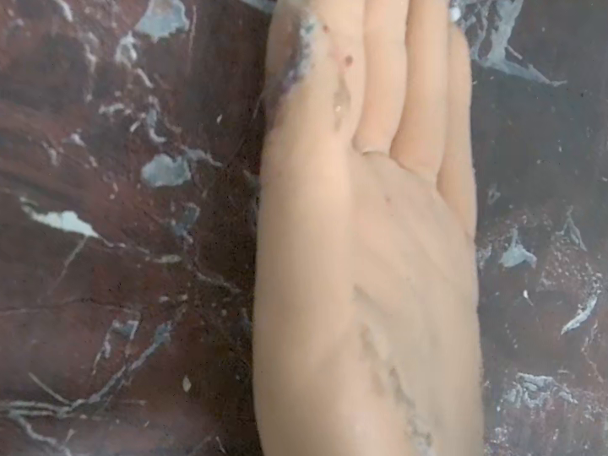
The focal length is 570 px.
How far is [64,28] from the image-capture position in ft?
0.372

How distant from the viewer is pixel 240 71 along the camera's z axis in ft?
0.481

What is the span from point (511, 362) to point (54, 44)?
20.2cm

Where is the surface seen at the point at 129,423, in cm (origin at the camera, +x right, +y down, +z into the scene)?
(-3.9, 4.2, 12.1)

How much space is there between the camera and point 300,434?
11.2cm

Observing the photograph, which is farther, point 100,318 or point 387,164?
point 387,164

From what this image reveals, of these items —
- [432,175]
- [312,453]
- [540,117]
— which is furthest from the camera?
[540,117]

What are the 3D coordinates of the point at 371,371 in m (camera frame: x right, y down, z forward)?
(0.012, 0.027, 0.117)

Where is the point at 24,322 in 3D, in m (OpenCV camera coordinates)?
(-0.056, 0.017, 0.104)

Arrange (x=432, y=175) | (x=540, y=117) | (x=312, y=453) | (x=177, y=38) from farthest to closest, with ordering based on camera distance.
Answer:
(x=540, y=117), (x=432, y=175), (x=177, y=38), (x=312, y=453)

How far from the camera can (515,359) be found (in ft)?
0.806

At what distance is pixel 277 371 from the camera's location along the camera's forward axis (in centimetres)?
11.4

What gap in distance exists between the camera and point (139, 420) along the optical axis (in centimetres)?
12.3

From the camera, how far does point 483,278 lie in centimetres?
22.8

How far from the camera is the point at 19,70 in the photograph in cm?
10.6

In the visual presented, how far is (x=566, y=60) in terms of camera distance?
0.266 metres

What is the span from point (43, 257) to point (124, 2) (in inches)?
2.13

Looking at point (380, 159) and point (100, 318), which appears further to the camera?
point (380, 159)

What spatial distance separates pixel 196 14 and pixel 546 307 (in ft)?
0.620

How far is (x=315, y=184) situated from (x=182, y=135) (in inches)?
1.39

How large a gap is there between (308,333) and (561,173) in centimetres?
18.4

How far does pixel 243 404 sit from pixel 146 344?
0.114 feet

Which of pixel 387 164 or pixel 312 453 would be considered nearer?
pixel 312 453
